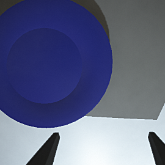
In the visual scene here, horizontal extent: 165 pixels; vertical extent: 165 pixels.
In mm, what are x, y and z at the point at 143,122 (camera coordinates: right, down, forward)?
(145, 94, 295)

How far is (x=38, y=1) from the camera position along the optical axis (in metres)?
0.172

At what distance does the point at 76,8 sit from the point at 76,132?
0.239 m

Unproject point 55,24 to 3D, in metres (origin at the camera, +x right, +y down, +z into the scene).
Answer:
(-0.043, -0.088, 0.194)

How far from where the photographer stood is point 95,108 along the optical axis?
0.263 meters

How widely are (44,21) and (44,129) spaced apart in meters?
0.207

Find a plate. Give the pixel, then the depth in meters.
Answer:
(46, 61), 0.216 meters

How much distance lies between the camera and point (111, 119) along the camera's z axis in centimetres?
27.9

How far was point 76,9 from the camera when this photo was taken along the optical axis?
182 millimetres

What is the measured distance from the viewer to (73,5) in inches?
7.07

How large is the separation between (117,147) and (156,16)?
1.038ft

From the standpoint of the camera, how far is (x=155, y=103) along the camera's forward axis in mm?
276

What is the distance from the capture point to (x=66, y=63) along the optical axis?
22.1 cm

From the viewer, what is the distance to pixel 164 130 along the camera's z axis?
32.0 cm

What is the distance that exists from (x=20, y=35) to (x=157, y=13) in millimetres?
234
